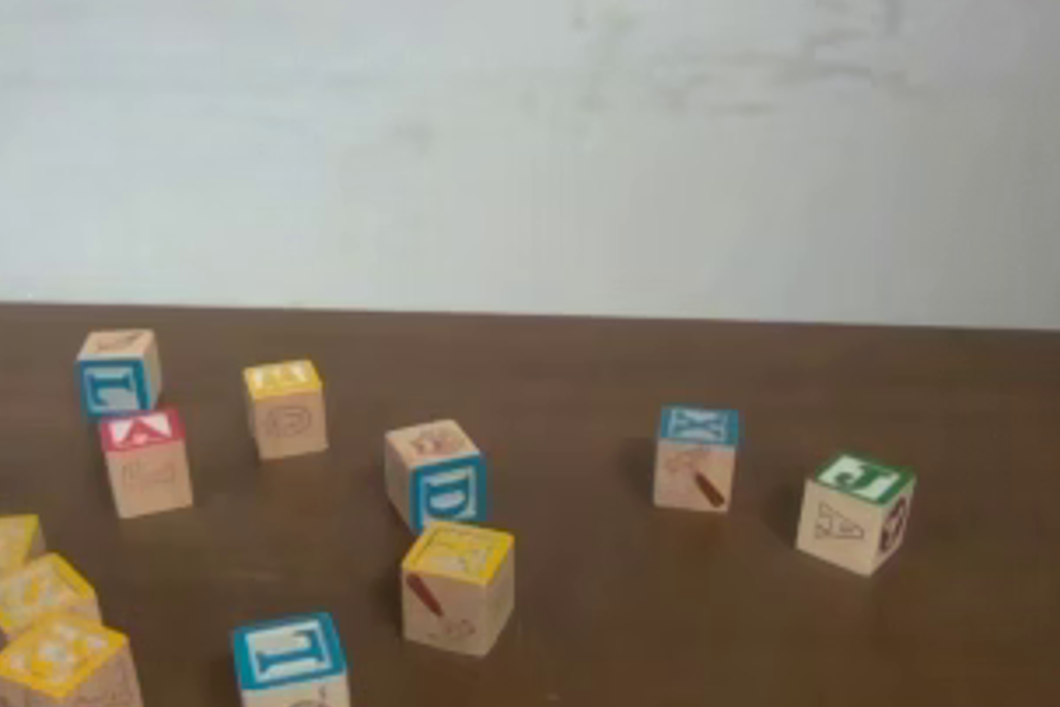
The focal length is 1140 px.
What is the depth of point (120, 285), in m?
0.654
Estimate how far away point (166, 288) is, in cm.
65.3
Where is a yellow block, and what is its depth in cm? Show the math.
Location: (460, 551)
Edge pixels: (414, 544), (507, 559)
Size in pixels = √((507 − 414)² + (559 − 544)²) = 94 px
Physical size ≈ 3.2 cm
Depth = focal length × physical size ÷ size in pixels = 1140 × 3.2 ÷ 94 = 38.8 cm
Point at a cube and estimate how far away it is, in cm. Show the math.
Location: (855, 509)
Edge pixels: (841, 564), (868, 463)
Size in pixels = √((868 − 841)² + (564 − 463)²) = 105 px
Physical size ≈ 4.0 cm
Depth = focal length × physical size ÷ size in pixels = 1140 × 4.0 ÷ 105 = 43.4 cm
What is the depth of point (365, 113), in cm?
59.5
